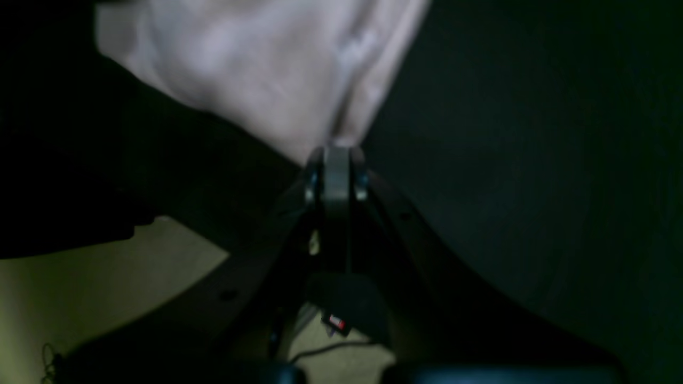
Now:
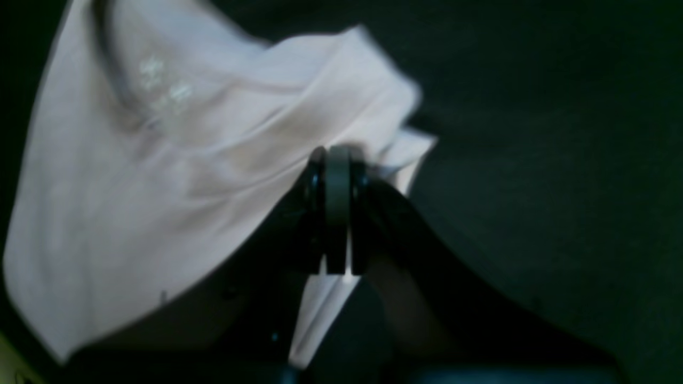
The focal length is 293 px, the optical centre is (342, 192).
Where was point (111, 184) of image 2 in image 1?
out of view
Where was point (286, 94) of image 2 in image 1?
out of view
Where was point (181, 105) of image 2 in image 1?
out of view
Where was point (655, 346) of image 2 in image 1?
out of view
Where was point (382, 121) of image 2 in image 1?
out of view
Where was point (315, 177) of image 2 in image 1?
on the gripper
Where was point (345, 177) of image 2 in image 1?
on the gripper
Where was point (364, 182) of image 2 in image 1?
on the gripper
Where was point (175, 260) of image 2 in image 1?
out of view
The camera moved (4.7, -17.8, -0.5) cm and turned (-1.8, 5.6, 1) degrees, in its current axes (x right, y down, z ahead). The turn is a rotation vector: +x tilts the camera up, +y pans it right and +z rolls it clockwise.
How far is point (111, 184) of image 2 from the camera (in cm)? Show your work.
In image 1: out of view, so can't triangulate
Depth ≈ 17.4 cm
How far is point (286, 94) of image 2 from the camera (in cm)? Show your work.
In image 1: out of view, so can't triangulate
Depth ≈ 13.5 cm
